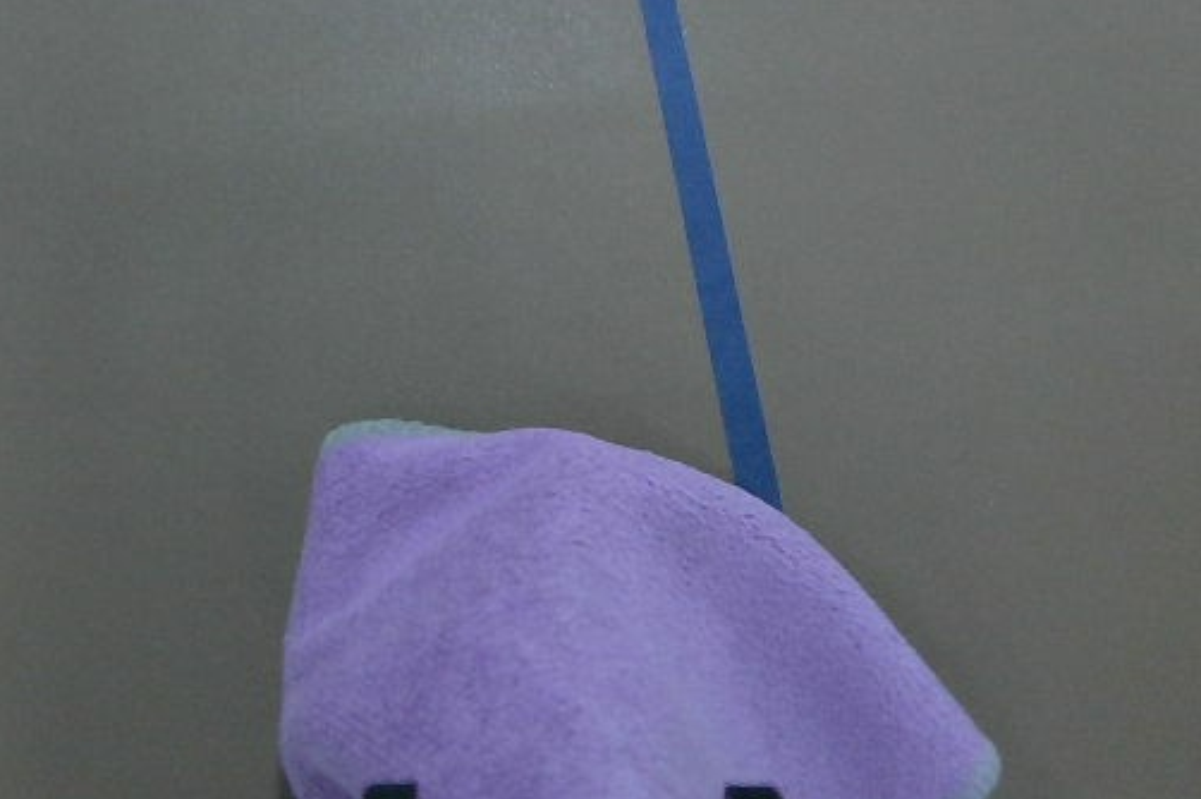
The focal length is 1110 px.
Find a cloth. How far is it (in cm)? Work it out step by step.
Pixel: (608, 642)
Edges: (288, 618), (888, 618)
Size in pixels = 888 - 288 = 600 px
Physical size: about 12.3 cm
Distance = focal length * physical size / size in pixels = 1110 * 12.3 / 600 = 22.8 cm
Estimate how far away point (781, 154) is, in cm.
29.3
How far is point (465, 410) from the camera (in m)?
0.269
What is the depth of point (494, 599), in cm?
21.4
